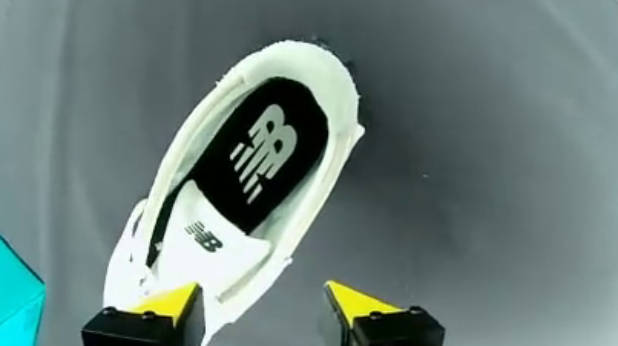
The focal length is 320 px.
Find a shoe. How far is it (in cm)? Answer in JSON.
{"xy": [252, 166], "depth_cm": 19.6}
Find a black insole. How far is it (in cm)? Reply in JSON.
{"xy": [272, 140], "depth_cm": 19.3}
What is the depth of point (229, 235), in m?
0.154
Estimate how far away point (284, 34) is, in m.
0.221
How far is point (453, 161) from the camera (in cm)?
22.0
